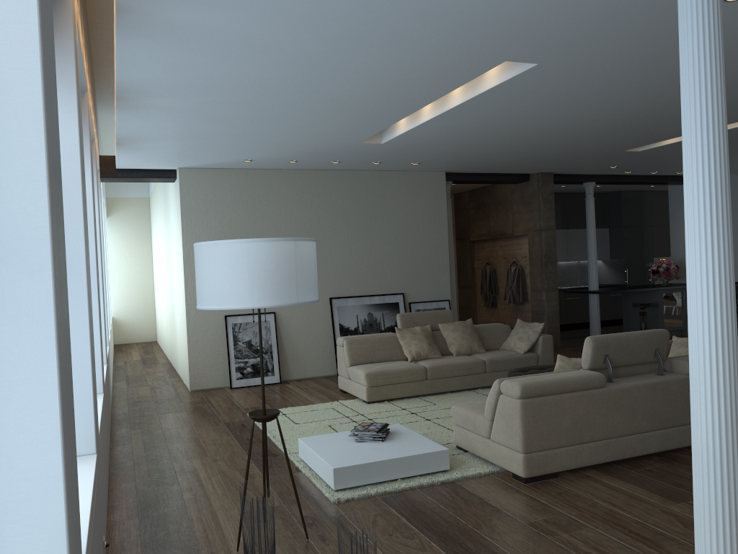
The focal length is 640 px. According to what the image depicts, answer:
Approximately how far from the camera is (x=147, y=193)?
50.7 ft

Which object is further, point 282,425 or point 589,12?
point 282,425

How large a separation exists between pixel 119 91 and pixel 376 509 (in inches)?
143

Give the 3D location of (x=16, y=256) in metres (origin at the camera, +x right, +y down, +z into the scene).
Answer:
(-0.81, -0.05, 1.47)

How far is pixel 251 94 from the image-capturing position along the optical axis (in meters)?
5.19

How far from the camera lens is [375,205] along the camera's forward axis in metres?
9.56

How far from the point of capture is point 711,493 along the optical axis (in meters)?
2.48

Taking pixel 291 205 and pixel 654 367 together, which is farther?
pixel 291 205

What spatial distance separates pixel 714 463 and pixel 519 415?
6.46 feet

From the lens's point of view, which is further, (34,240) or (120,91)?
(120,91)

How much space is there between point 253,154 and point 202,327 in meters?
2.46

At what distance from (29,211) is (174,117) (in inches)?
183

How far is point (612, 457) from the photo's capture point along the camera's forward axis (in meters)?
4.66

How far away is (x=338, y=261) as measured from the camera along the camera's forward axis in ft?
30.7

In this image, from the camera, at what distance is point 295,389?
8.33 meters

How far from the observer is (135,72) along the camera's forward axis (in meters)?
4.51

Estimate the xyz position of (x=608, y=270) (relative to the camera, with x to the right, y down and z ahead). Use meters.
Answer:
(5.50, -0.16, 14.67)

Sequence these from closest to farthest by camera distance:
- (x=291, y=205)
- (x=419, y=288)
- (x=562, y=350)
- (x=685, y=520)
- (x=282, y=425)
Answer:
(x=685, y=520)
(x=282, y=425)
(x=291, y=205)
(x=419, y=288)
(x=562, y=350)

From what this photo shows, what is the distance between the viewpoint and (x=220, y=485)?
15.4 feet

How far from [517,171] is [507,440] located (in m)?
6.69

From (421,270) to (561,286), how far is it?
5.62m

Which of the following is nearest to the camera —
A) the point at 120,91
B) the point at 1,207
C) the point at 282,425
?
the point at 1,207

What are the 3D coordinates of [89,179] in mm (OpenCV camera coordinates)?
(-2138, -742, 4893)
